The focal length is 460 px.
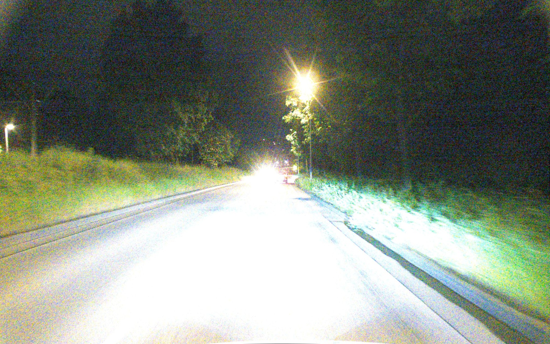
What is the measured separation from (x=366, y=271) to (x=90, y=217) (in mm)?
9191

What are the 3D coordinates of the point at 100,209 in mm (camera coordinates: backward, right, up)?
(-14511, -5604, -1214)

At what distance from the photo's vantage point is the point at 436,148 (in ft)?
96.8

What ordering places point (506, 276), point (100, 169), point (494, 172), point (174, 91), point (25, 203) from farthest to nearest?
point (174, 91), point (494, 172), point (100, 169), point (25, 203), point (506, 276)

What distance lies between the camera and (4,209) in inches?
376

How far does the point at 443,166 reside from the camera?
29181 millimetres

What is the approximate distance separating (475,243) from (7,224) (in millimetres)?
8725

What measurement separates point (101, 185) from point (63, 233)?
4.71 meters

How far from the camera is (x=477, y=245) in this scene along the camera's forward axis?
615 centimetres

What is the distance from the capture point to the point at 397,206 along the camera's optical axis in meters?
10.3

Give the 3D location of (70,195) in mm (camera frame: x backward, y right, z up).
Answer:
(-12864, -5809, -703)

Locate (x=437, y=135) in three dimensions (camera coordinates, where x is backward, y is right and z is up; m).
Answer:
(-27.13, 9.29, 1.91)

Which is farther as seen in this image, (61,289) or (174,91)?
(174,91)

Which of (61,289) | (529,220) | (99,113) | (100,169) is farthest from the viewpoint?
(99,113)

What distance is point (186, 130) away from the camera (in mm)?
34534

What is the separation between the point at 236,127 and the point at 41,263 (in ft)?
180

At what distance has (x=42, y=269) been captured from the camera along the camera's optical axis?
23.3 feet

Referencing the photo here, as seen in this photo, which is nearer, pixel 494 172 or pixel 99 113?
pixel 494 172

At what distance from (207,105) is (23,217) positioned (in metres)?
28.3

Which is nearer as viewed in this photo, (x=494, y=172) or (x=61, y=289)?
(x=61, y=289)

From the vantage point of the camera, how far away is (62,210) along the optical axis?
39.0 feet

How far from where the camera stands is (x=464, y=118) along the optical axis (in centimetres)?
2327

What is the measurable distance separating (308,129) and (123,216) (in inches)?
1193
